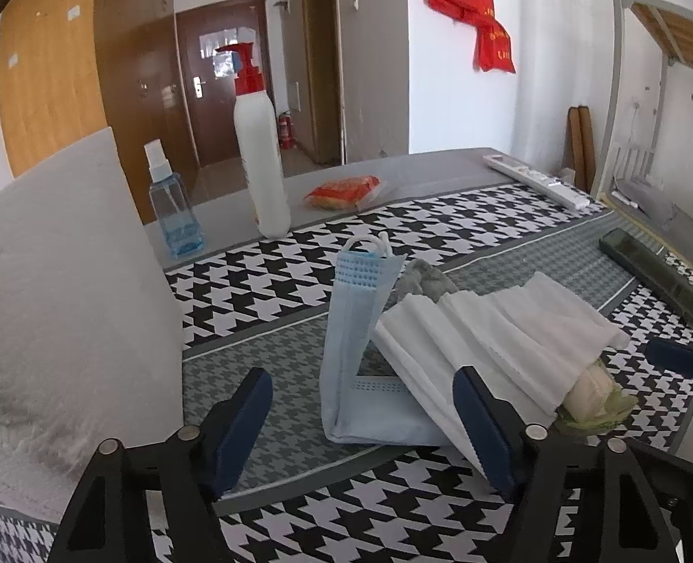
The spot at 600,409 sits 3.6 inches from the camera.
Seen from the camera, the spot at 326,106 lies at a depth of 93.7 inches.
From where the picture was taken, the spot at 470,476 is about 4.8 inches away.
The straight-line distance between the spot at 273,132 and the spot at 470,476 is 11.7 inches.
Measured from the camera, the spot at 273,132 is 9.8 inches away.
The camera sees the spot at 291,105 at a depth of 119.6 inches.
